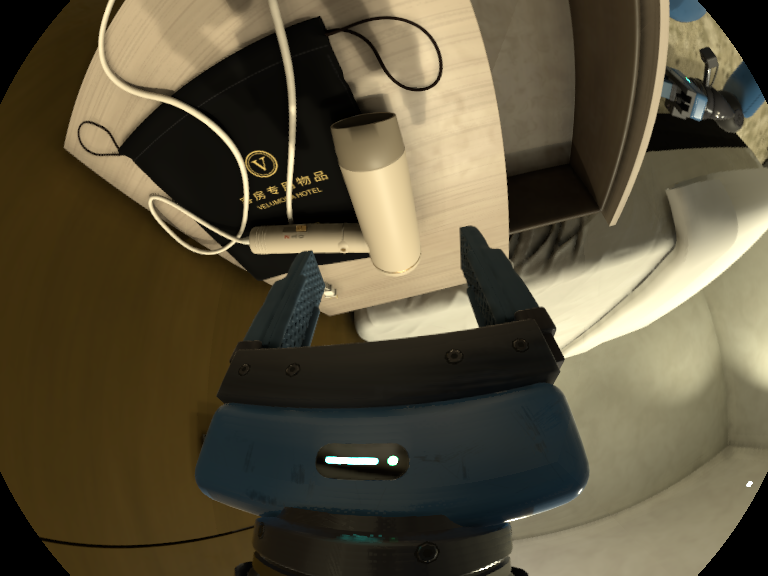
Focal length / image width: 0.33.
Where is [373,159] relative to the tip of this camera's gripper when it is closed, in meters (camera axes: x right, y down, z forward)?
(-0.010, -0.072, 0.012)

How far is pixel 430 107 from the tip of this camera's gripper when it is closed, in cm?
13.8

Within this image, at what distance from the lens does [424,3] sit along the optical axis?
9.3 cm

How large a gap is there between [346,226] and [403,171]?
106 millimetres

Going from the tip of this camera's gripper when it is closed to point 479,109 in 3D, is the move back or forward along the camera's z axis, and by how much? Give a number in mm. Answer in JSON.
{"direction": "forward", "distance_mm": 21}

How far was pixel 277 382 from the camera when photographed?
6.3 centimetres

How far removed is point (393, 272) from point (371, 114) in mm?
175

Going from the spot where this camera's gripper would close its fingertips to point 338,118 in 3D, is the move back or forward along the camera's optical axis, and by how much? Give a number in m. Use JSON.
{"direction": "forward", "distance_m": 0.022}

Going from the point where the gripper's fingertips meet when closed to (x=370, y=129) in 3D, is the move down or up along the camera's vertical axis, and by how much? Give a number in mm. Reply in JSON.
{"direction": "up", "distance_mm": 91}

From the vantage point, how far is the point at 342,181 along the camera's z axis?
242 mm

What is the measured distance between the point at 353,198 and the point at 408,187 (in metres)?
0.048

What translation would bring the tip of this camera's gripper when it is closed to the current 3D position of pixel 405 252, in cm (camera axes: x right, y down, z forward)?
(2.0, -1.9, 11.4)

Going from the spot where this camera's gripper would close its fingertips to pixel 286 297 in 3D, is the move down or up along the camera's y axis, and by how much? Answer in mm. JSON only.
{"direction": "down", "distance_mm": 23}

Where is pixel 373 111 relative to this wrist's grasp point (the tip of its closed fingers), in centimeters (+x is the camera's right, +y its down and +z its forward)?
(-1.1, -12.7, 2.4)

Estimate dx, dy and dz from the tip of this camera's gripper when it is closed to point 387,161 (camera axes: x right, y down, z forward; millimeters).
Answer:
(0, -73, 17)

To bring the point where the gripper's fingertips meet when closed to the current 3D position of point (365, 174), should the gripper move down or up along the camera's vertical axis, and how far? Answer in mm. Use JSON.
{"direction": "up", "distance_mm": 65}

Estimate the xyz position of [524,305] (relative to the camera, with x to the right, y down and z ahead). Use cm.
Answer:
(4.9, 0.6, 8.1)

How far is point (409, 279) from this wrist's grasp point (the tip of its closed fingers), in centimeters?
29.9

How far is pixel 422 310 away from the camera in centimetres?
56.9

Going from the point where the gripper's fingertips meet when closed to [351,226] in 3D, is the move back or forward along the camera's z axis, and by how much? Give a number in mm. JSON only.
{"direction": "forward", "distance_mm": 121}
